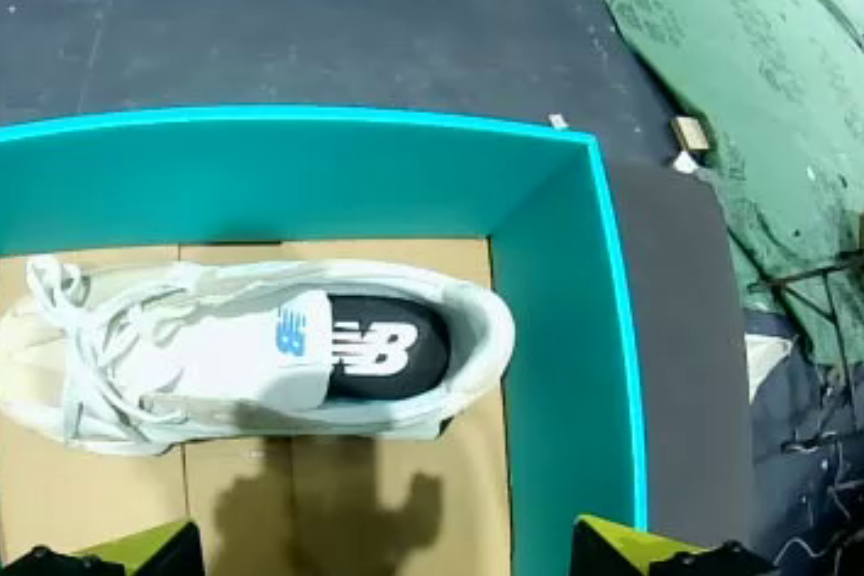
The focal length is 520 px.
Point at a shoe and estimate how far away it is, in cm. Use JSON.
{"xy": [145, 360], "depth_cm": 21.2}
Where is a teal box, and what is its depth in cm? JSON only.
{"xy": [233, 172], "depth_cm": 23.7}
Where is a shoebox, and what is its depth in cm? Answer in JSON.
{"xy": [345, 547], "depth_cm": 30.5}
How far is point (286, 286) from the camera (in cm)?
23.6
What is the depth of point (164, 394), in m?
0.21
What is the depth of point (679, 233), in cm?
41.4
